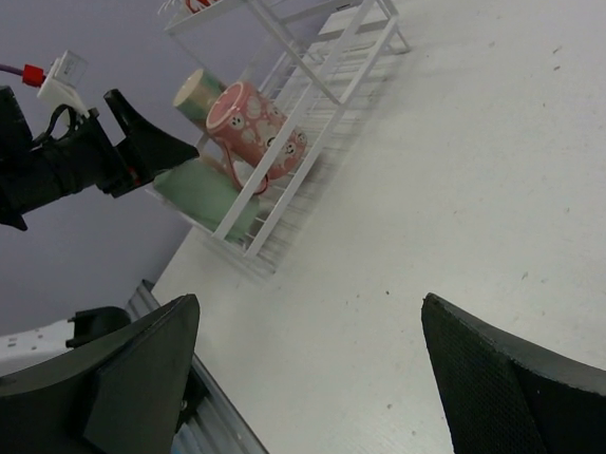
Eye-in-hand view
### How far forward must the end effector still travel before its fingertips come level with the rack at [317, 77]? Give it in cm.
Roughly 40.6 cm

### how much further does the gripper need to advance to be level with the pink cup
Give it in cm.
Roughly 36.8 cm

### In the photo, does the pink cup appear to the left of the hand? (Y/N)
Y

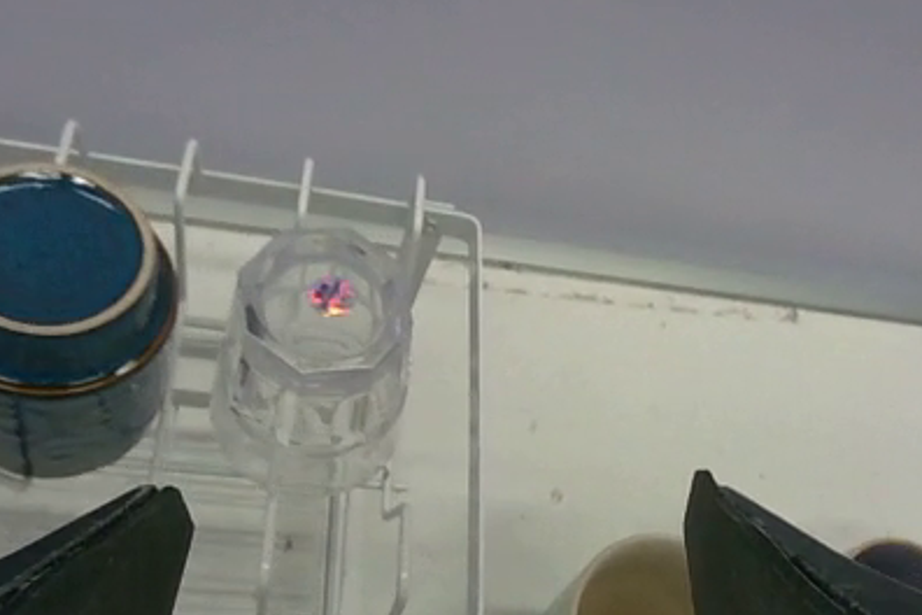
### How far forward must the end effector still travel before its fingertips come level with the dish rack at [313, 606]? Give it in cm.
Roughly 16.5 cm

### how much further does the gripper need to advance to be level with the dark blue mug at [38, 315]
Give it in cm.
Roughly 7.6 cm

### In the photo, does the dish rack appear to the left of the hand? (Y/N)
Y

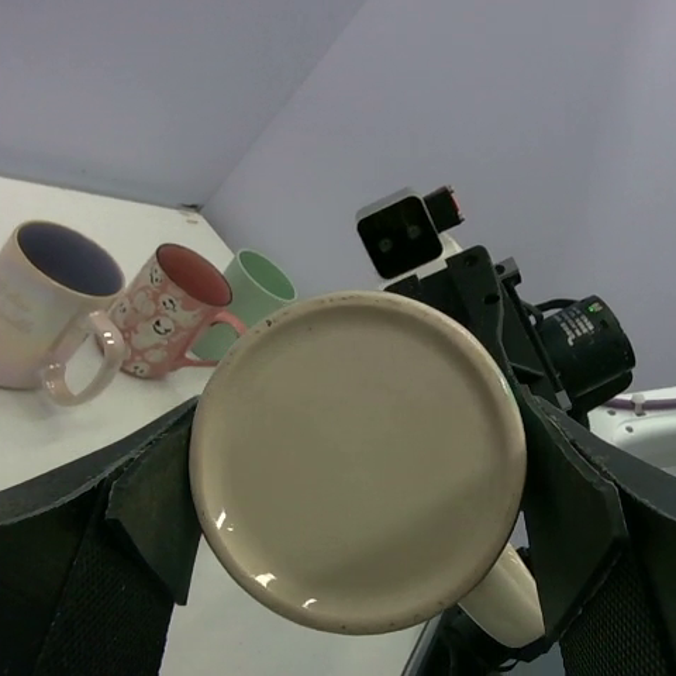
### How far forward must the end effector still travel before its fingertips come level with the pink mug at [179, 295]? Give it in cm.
Roughly 29.4 cm

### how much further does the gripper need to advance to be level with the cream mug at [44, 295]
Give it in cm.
Roughly 20.9 cm

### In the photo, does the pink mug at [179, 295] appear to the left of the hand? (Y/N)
Y

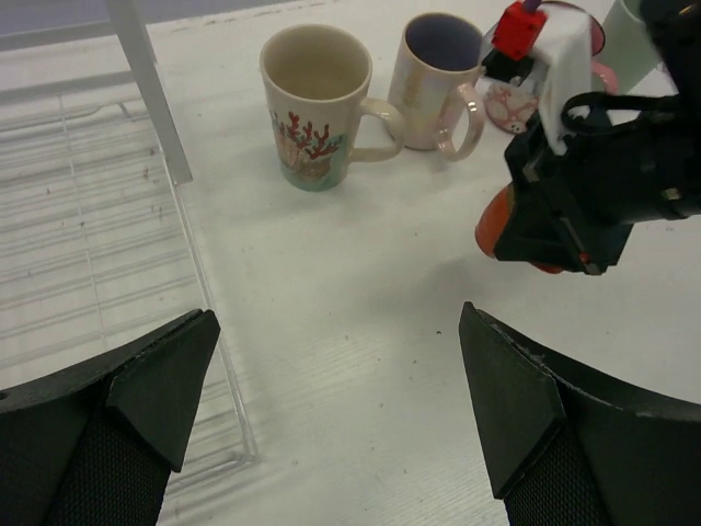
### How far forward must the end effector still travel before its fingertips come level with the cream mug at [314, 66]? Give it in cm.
Roughly 31.2 cm

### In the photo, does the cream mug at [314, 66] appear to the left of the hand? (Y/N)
Y

